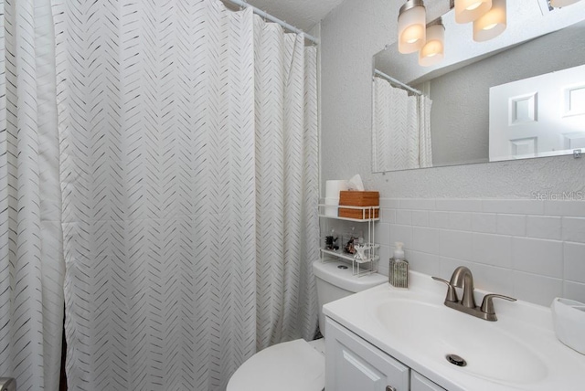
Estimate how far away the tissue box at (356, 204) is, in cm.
112.1
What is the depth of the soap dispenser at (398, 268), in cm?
98.5
